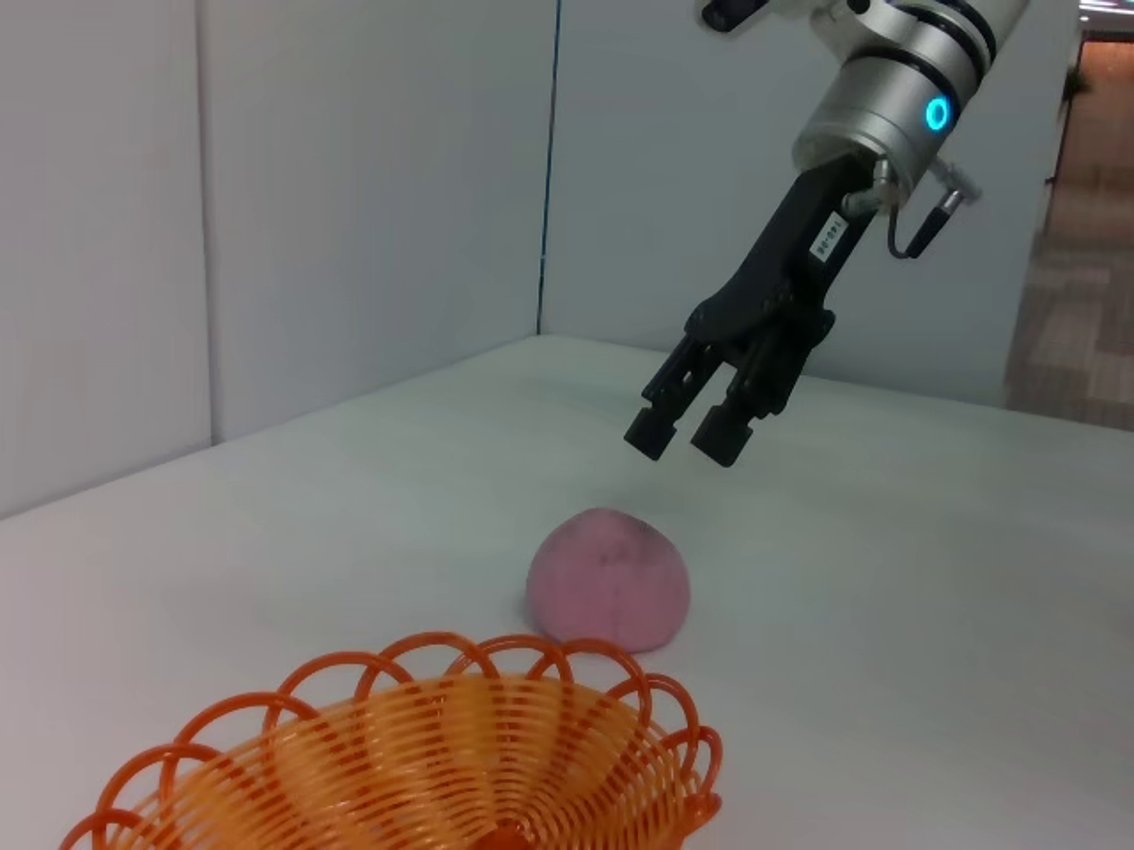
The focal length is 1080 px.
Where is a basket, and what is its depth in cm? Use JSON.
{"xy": [479, 757], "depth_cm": 31.7}
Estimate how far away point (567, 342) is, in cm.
91.2
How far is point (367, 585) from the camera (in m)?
0.458
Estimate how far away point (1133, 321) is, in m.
2.285
